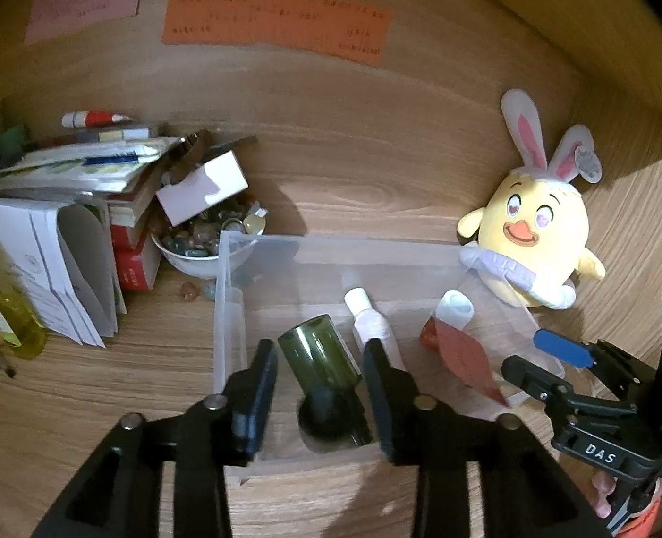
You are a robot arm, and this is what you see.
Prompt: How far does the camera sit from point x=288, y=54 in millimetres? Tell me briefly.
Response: Looks like 210 millimetres.

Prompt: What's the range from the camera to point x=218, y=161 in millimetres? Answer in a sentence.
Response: Its depth is about 203 millimetres.

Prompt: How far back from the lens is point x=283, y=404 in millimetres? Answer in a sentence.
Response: I'd estimate 194 millimetres.

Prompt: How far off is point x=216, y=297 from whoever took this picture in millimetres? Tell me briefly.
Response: Estimated at 157 millimetres.

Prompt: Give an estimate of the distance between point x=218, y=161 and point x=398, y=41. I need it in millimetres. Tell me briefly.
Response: 210 millimetres or so.

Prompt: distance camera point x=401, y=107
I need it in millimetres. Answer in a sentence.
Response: It's 269 millimetres away.

